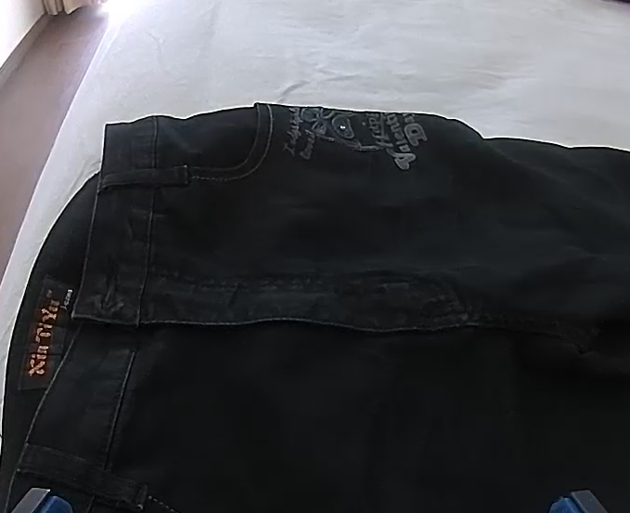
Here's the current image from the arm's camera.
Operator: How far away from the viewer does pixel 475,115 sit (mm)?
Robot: It's 548 millimeters away.
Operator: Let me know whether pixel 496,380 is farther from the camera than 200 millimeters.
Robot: yes
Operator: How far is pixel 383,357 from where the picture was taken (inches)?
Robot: The depth is 12.3 inches.
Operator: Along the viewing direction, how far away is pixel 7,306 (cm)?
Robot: 35.1 centimeters, roughly.
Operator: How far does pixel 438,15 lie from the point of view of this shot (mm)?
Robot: I'd estimate 745 millimeters.
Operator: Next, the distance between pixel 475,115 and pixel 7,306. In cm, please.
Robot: roughly 44.8 centimeters
